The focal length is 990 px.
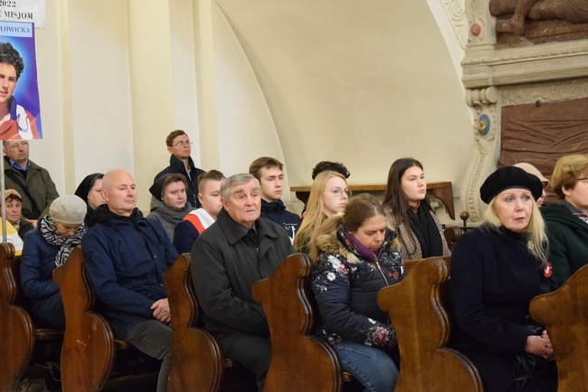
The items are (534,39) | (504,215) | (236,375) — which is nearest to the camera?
(504,215)

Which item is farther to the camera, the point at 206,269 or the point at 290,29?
the point at 290,29

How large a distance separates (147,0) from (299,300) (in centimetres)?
514

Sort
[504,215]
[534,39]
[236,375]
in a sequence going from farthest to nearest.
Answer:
[534,39] > [236,375] > [504,215]

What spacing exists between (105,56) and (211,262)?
15.2 feet

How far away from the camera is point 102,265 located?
444cm

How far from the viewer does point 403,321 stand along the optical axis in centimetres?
351

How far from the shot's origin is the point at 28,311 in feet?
16.2

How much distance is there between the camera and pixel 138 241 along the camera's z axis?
4644mm

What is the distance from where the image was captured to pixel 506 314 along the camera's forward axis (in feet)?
11.1

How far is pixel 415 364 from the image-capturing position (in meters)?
3.47

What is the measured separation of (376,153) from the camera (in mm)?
8251

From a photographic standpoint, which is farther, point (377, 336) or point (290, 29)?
point (290, 29)

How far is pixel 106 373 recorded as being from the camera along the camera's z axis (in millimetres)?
4364

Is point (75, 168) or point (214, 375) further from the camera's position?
point (75, 168)

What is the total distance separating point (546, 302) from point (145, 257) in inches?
83.4

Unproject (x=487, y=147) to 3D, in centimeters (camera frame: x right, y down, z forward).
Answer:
(145, -37, 743)

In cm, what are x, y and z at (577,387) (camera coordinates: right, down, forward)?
(87, 59, 304)

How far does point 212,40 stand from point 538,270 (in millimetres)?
5450

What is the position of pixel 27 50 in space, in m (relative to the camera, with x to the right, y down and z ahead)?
(-1.52, -0.83, 5.71)

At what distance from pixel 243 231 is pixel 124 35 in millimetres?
4656

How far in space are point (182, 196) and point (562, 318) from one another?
3.29 metres

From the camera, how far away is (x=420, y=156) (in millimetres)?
7975
